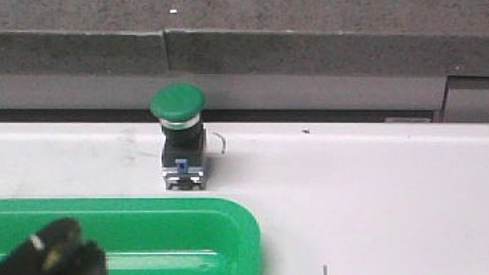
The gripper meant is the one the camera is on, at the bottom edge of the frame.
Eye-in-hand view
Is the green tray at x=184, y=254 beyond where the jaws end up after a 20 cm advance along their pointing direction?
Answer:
yes
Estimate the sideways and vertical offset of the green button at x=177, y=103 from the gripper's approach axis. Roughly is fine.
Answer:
10 cm left / 12 cm down
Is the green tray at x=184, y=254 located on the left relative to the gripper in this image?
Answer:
yes
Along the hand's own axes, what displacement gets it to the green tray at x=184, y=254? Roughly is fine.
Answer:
9 cm left / 21 cm down / 30 cm forward
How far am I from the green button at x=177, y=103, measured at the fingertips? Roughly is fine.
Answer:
38 cm
